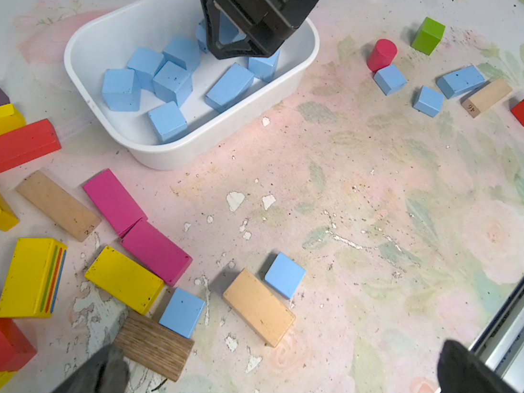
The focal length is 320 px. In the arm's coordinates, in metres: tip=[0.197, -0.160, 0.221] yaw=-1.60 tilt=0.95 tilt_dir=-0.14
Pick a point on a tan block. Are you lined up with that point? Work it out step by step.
Tan block: pixel (258, 307)
Going straight down, the gripper lands at: (241, 341)
Error right in the image ~ 0.010 m
Error up in the image ~ 0.024 m
Image right, in the arm's axes = (cos(yaw), sin(yaw)) = (cos(-1.60), sin(-1.60)) = (-0.029, -1.000)
Image up, in the arm's axes = (-sin(yaw), cos(yaw)) = (1.000, -0.029)
Move = error right * image right + error up * image up = 0.010 * (-0.029, -1.000) + 0.024 * (1.000, -0.029) = (0.024, -0.011) m
Target = tip + move = (0.197, -0.160) + (0.024, -0.011) = (0.221, -0.171) m
Length of the move = sqrt(0.024**2 + (-0.011)**2) = 0.026 m
Lined up (within 0.02 m)? 0.026 >= 0.02, so no
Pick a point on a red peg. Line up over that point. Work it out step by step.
Red peg: pixel (382, 54)
Going straight down, the gripper lands at: (241, 341)
Error right in the image ~ 0.161 m
Error up in the image ~ 0.306 m
Image right, in the arm's axes = (cos(yaw), sin(yaw)) = (cos(-1.60), sin(-1.60)) = (-0.029, -1.000)
Image up, in the arm's axes = (-sin(yaw), cos(yaw)) = (1.000, -0.029)
Move = error right * image right + error up * image up = 0.161 * (-0.029, -1.000) + 0.306 * (1.000, -0.029) = (0.301, -0.170) m
Target = tip + move = (0.197, -0.160) + (0.301, -0.170) = (0.498, -0.330) m
Length of the move = sqrt(0.301**2 + (-0.170)**2) = 0.346 m
Lined up to begin with (within 0.02 m)? 0.346 >= 0.02, so no
